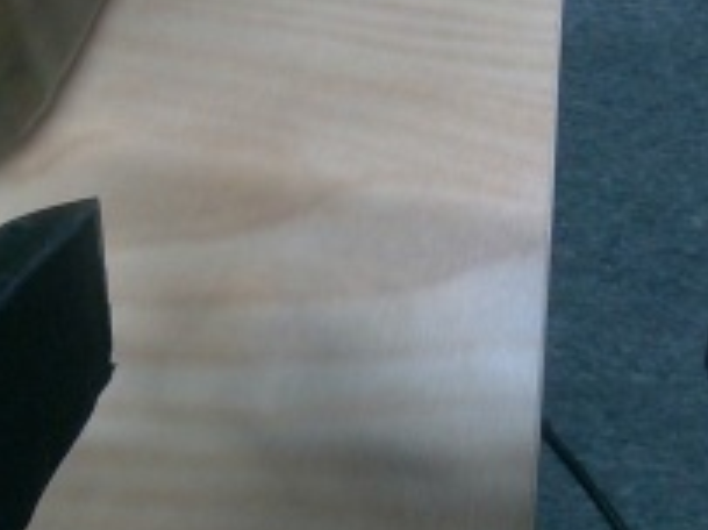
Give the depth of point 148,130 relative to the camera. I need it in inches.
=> In this image, the depth of point 148,130 is roughly 5.9 in.
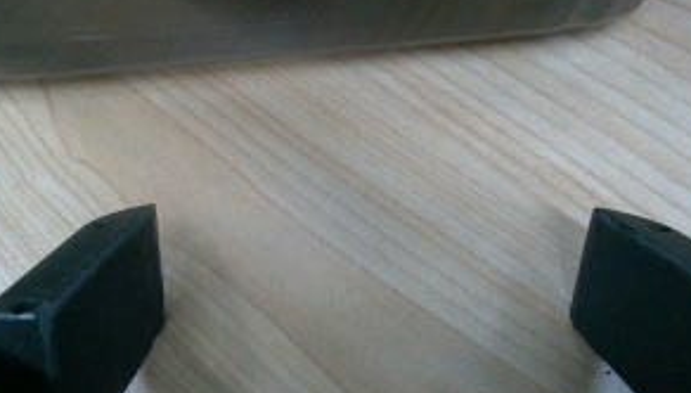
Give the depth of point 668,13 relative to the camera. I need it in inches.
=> In this image, the depth of point 668,13 is roughly 5.7 in.
